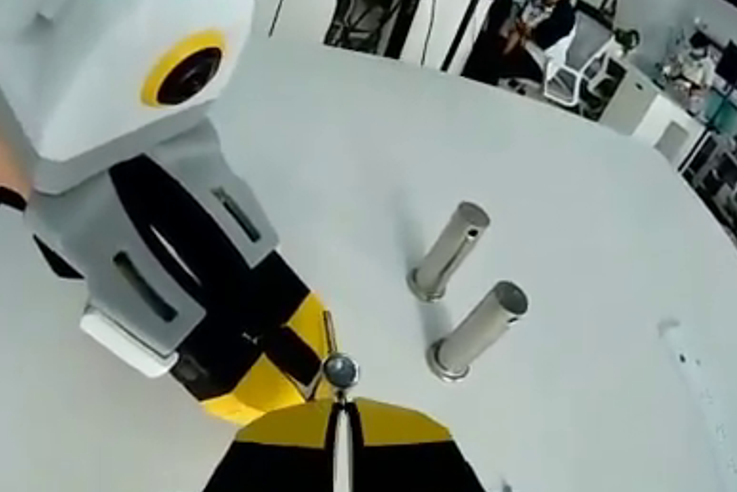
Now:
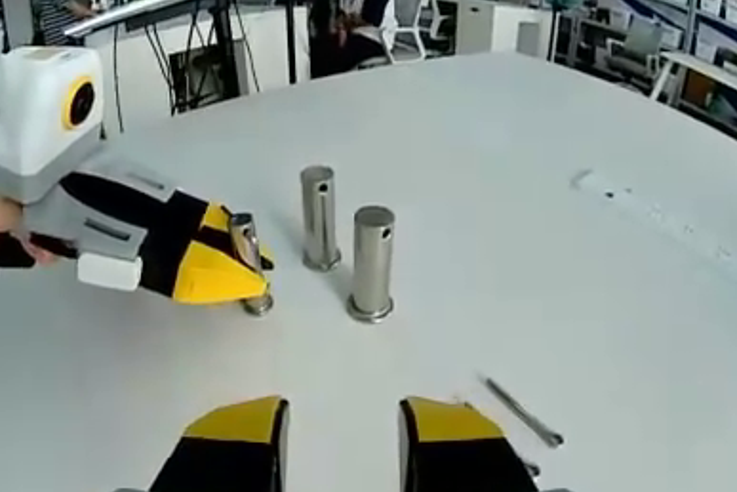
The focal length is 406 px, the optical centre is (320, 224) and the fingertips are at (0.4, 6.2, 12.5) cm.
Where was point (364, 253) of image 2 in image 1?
[480, 321]
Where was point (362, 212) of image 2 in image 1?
[502, 286]
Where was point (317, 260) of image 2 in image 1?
[421, 285]
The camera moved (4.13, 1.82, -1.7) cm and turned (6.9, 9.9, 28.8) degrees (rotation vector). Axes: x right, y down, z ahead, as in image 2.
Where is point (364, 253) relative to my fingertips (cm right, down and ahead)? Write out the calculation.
In image 1: (480, 321)
Lens distortion: too large to triangulate
Estimated depth: about 20.0 cm
Right of the camera = (x - centre x) * depth / focal length = (364 - 320) * 20.0 / 406 = 2.2 cm
Down from the camera = (y - centre y) * depth / focal length = (253 - 224) * 20.0 / 406 = 1.4 cm
Offset = (right, down, depth) - fingertips = (2.2, 1.4, 20.0) - (0.4, 6.2, 12.5) = (1.8, -4.8, 7.5) cm
Between the fingers? no
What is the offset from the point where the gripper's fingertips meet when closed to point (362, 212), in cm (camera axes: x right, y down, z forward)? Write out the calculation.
In image 1: (502, 286)
Lens distortion: too large to triangulate
Estimated depth: about 19.8 cm
Right of the camera = (x - centre x) * depth / focal length = (362 - 320) * 19.8 / 406 = 2.0 cm
Down from the camera = (y - centre y) * depth / focal length = (212 - 224) * 19.8 / 406 = -0.6 cm
Offset = (right, down, depth) - fingertips = (2.0, -0.6, 19.8) - (0.4, 6.2, 12.5) = (1.6, -6.8, 7.3) cm
Between the fingers? no
